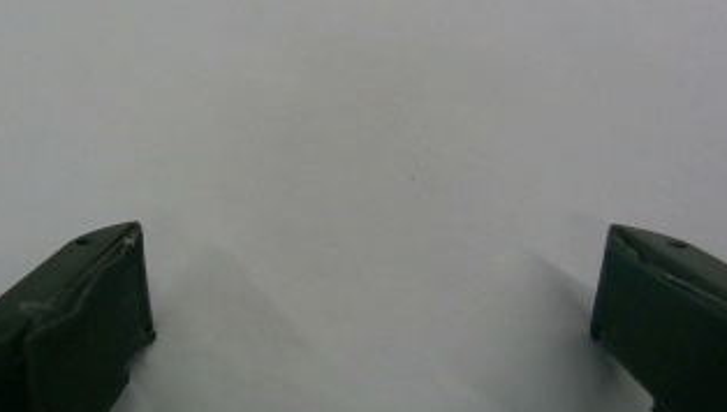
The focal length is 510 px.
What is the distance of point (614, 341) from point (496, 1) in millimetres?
105

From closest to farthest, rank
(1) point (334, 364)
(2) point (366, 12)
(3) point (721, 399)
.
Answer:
(3) point (721, 399)
(1) point (334, 364)
(2) point (366, 12)

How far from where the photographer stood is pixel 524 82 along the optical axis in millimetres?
134

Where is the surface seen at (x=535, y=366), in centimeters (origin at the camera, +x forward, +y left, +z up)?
(10.0, -3.3, -3.1)

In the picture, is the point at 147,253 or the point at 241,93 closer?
the point at 147,253

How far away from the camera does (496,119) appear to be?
128 millimetres

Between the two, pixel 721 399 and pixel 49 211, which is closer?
pixel 721 399

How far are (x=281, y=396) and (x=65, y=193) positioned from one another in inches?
2.62

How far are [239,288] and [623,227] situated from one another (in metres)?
0.071

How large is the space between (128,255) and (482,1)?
122 millimetres

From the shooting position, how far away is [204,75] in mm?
128

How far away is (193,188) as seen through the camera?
0.112m

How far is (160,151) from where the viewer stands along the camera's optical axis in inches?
4.57

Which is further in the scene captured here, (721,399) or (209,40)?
(209,40)

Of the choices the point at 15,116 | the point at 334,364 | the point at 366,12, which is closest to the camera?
the point at 334,364

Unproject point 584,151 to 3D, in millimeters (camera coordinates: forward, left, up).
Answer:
(125, -53, 13)

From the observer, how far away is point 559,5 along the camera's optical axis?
15.1 cm

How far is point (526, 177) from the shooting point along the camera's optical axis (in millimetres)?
120

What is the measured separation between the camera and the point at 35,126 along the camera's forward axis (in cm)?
11.6

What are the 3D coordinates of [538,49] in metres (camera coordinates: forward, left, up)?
(0.141, -0.047, 0.042)

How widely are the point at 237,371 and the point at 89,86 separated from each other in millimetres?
82

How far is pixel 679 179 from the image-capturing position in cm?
12.4

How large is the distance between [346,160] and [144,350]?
0.195 ft
